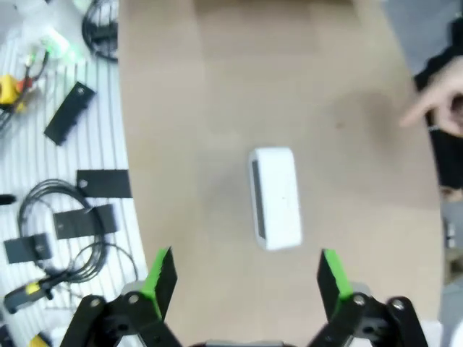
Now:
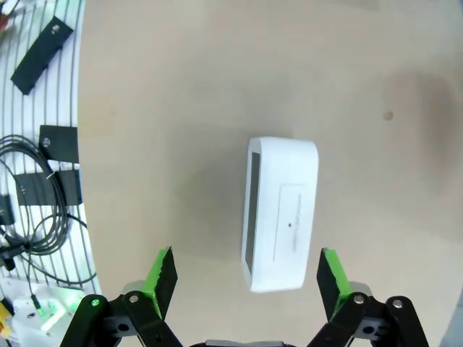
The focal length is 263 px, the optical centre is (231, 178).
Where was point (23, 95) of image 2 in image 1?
[56, 146]
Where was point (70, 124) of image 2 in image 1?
[102, 168]
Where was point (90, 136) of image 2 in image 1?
[138, 166]
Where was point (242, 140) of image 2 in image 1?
[244, 158]
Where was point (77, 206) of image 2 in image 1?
[113, 234]
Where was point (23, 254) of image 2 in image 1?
[61, 284]
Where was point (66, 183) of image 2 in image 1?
[103, 215]
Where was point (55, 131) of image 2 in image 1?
[89, 174]
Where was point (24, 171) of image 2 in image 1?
[61, 210]
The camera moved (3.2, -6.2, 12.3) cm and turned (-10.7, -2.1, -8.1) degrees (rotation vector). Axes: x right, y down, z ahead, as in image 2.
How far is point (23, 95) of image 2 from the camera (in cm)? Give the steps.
Match in image 1: (56, 146)
Lens distortion: too large to triangulate
Depth by eye ≈ 36.9 cm
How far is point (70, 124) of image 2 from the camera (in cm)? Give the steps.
Match in image 1: (102, 168)
Lens distortion: too large to triangulate
Depth by eye ≈ 38.5 cm
